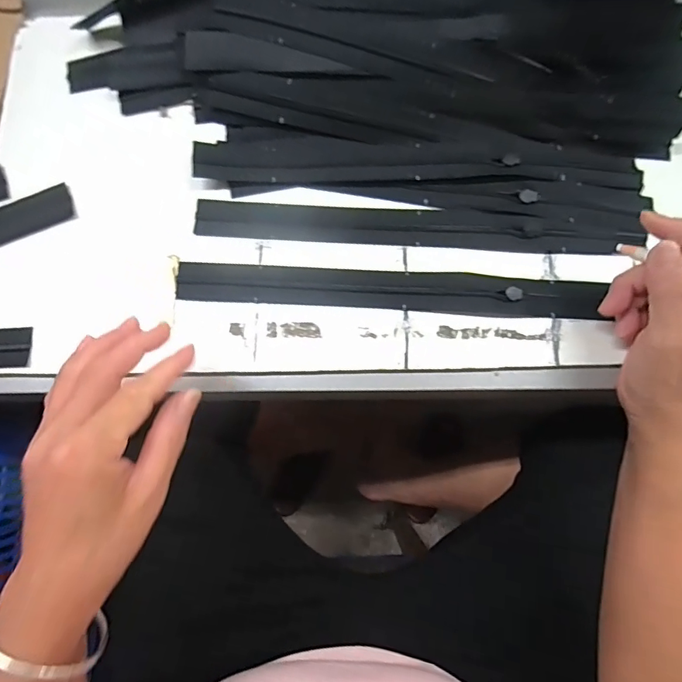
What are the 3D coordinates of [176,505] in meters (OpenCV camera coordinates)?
(-0.170, 0.170, 0.471)

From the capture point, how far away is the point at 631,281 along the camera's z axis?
307mm

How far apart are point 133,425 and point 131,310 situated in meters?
0.139

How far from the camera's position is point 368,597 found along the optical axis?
0.475 meters

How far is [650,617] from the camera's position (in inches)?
12.13

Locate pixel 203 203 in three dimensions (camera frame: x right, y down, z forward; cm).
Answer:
(-11.0, -11.1, 36.6)

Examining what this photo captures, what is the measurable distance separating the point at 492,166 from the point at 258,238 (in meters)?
0.193

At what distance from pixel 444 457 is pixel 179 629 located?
1.447 ft

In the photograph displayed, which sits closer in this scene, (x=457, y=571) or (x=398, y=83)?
(x=398, y=83)

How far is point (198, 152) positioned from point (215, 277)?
0.100m

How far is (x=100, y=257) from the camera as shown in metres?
0.358

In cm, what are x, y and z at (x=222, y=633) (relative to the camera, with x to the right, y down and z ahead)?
(-11.8, 29.1, 45.3)

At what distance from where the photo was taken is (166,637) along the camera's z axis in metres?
0.432

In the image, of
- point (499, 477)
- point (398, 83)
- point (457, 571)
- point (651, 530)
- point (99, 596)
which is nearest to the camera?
point (99, 596)

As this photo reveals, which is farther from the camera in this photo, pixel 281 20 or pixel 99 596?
pixel 281 20

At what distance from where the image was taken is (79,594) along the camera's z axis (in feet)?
0.761

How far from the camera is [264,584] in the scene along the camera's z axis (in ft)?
1.577

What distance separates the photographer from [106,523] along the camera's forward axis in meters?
0.231

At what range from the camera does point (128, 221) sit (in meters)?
0.363

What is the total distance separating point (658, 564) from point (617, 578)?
37 millimetres

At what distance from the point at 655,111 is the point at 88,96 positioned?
1.480 ft

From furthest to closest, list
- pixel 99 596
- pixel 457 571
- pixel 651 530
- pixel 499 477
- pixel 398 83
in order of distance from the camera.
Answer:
1. pixel 499 477
2. pixel 457 571
3. pixel 398 83
4. pixel 651 530
5. pixel 99 596

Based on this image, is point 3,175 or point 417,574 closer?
point 3,175
